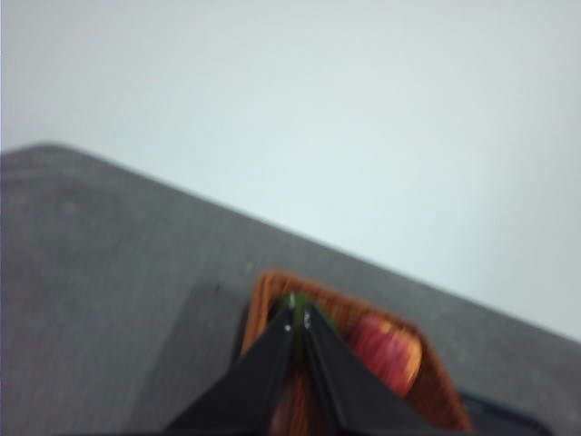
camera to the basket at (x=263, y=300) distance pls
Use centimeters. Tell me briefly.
The z-distance from the camera to the basket at (x=263, y=300) is 37.8 centimeters.
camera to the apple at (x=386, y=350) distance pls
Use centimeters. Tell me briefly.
The z-distance from the camera to the apple at (x=386, y=350) is 36.8 centimeters.
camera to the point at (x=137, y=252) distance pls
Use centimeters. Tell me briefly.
The z-distance from the camera to the point at (x=137, y=252) is 49.4 centimeters.
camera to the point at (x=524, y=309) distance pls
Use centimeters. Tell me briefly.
The z-distance from the camera to the point at (x=524, y=309) is 83.8 centimeters.
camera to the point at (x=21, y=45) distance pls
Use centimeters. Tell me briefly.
The z-distance from the camera to the point at (x=21, y=45) is 65.7 centimeters.
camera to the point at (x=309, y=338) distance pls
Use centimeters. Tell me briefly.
The z-distance from the camera to the point at (x=309, y=338) is 10.3 centimeters.
